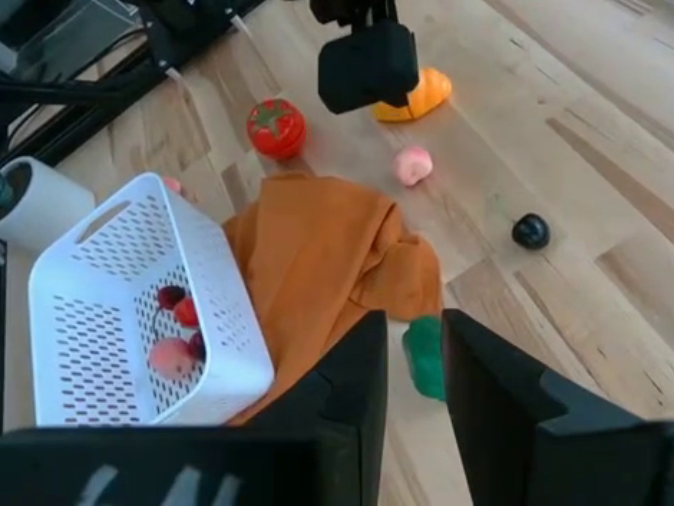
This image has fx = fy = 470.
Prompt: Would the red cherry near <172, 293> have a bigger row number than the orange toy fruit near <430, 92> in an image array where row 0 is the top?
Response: yes

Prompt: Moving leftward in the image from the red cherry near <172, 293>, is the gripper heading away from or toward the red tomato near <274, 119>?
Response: away from

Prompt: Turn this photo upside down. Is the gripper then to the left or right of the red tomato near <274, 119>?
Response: left

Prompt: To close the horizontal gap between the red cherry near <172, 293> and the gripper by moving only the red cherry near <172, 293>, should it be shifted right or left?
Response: right

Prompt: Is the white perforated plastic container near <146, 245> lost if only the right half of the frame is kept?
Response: yes

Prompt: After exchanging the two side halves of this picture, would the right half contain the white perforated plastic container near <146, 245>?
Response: yes

